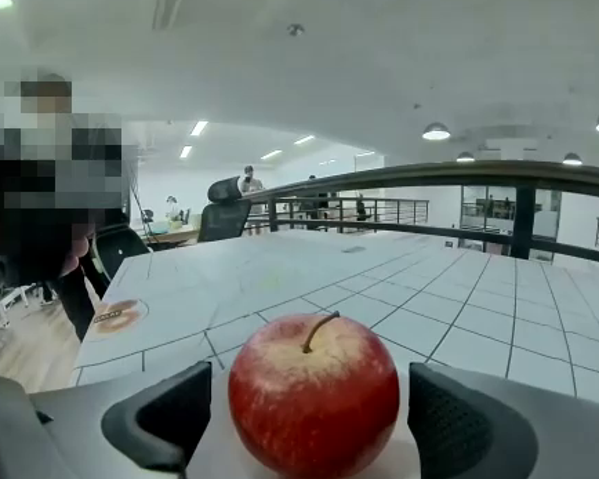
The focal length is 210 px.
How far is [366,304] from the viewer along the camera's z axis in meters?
0.261

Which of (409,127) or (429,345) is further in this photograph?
(409,127)

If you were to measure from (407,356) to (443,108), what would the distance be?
5583 mm

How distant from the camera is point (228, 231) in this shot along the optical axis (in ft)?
4.742

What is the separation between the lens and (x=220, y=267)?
48.8cm

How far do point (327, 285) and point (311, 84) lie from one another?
4004 mm

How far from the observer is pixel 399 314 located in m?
0.227

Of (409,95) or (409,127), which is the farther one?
(409,127)

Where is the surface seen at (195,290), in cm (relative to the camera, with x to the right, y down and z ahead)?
(-18.7, 8.8, 34.5)

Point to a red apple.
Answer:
(315, 394)

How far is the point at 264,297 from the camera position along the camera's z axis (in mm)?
303

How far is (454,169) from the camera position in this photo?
0.570m

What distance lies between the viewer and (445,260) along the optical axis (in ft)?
1.377

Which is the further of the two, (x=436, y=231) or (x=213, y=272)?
(x=436, y=231)

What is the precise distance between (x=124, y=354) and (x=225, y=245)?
0.641m

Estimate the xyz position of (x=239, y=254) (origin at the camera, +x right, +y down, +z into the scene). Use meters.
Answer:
(-0.181, 0.044, 0.615)

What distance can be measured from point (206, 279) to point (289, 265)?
18.0cm

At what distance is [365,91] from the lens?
12.372ft
